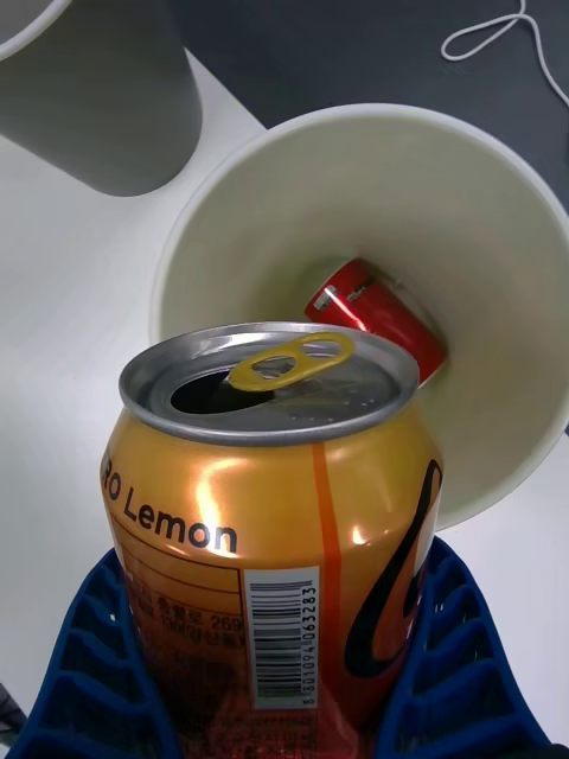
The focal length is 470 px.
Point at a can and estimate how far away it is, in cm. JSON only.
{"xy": [352, 293], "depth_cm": 37.9}
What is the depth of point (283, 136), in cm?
22.3
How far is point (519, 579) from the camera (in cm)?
44.0
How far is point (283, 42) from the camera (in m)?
1.18
